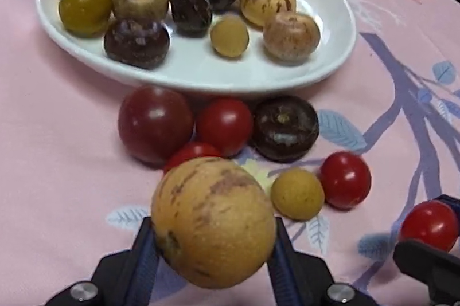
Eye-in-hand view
Q: Seen from the wrist camera, is moving the red tomato @ (343, 173) toward the large yellow speckled fruit @ (212, 215) a move to the right or to the left?
Options: right | left
A: left
Q: Please say whether the large yellow speckled fruit @ (212, 215) is narrow enough for gripper fingers that open to 2 centimeters.
Options: No | Yes
A: No
Q: The large yellow speckled fruit @ (212, 215) is where the white oval plate @ (193, 67) needs to go. Does it have to move closer to the camera or farther from the camera?
Options: farther | closer
A: closer
